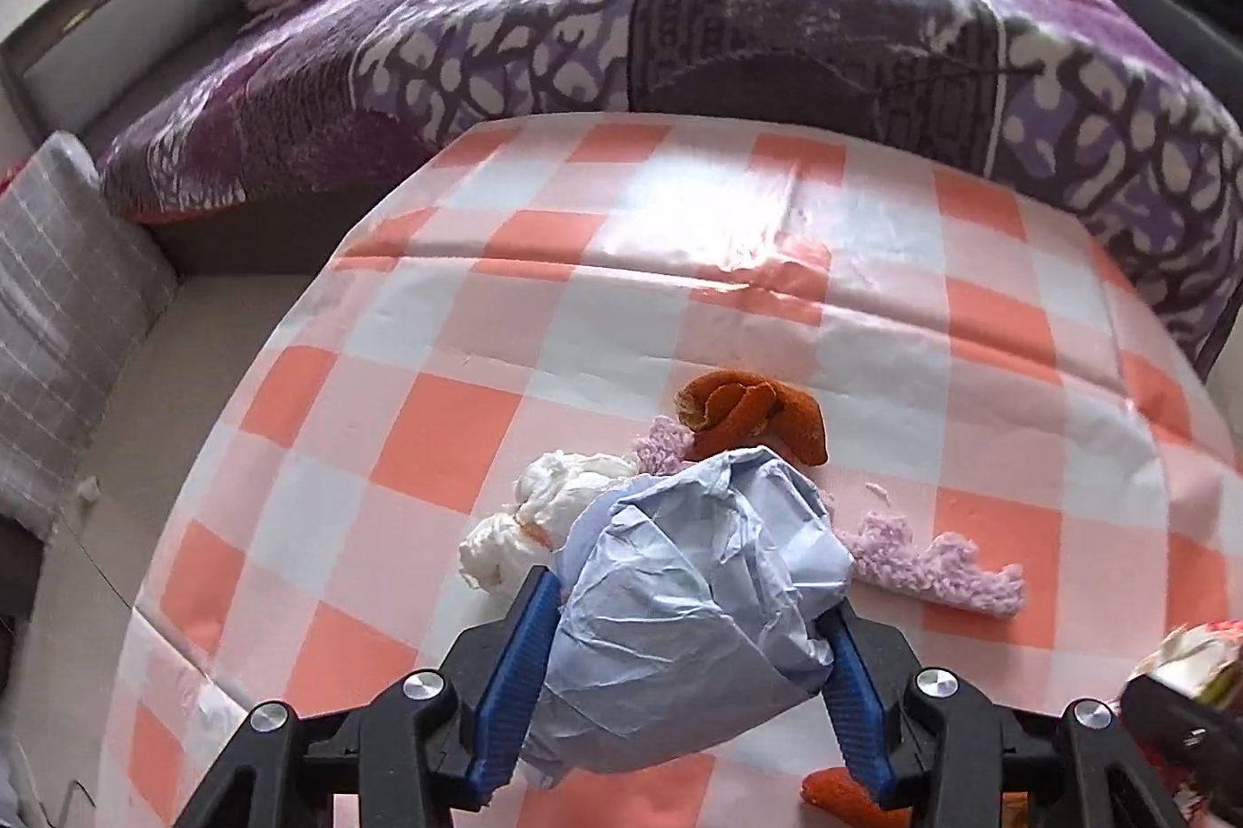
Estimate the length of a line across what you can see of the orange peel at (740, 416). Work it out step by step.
Physical span ~ 5.5 cm
Edge pixels: (676, 412), (824, 423)
Apparent span = sqrt((824 - 676)**2 + (423 - 412)**2) = 148 px
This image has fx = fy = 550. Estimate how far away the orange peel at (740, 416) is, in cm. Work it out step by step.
Depth = focal length * physical span / apparent span = 550 * 5.5 / 148 = 20.4 cm
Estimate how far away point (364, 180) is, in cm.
46.4
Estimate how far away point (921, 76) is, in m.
0.283
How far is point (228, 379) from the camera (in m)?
0.631
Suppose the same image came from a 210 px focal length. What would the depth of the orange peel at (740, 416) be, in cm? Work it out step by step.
Depth = focal length * physical span / apparent span = 210 * 5.5 / 148 = 7.8 cm
